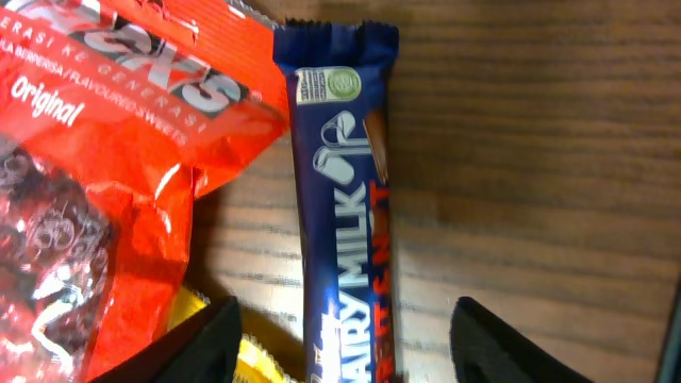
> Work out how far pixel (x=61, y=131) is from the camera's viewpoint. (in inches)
4.0
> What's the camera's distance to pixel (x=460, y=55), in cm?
11.4
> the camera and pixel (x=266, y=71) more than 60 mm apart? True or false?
true
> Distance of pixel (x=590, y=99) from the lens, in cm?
11.0
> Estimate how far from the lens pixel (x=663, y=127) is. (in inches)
4.2
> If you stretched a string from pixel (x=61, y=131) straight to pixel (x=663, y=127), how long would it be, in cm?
18.5
